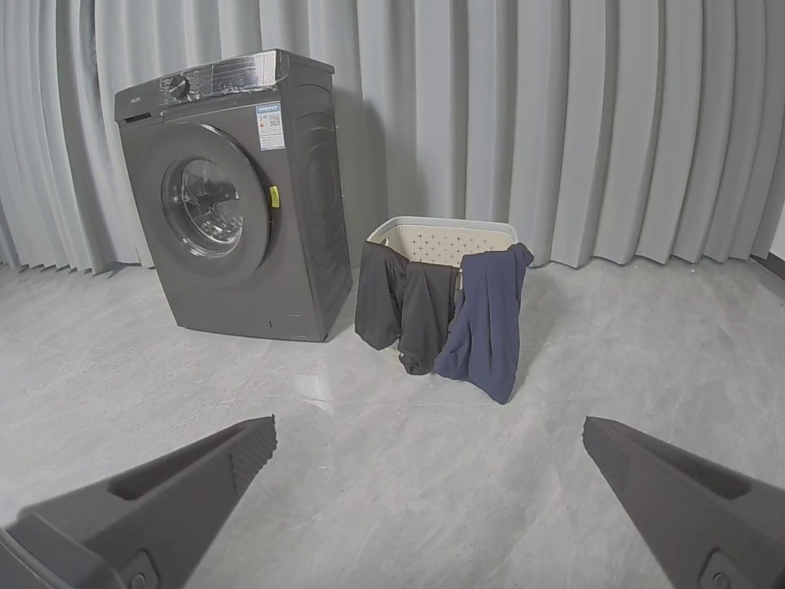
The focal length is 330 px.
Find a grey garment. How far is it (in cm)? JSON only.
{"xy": [428, 307], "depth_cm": 77.6}
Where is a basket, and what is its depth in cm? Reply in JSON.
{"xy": [423, 239], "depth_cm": 102.4}
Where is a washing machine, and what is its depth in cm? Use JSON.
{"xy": [227, 143], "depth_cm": 70.6}
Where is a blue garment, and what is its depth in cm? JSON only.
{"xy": [483, 344], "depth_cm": 72.8}
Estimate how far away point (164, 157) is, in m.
0.746
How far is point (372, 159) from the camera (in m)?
1.280
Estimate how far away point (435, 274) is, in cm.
76.4
